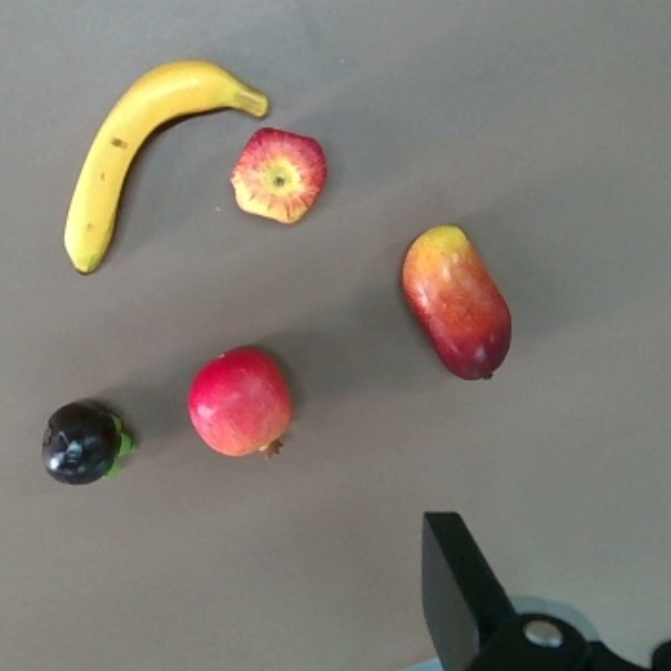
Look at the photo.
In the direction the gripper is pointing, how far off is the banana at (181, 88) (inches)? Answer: 14.4 in
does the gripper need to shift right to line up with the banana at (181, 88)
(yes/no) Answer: No
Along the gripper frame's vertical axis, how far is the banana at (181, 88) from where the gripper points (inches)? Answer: Up 5.8 in
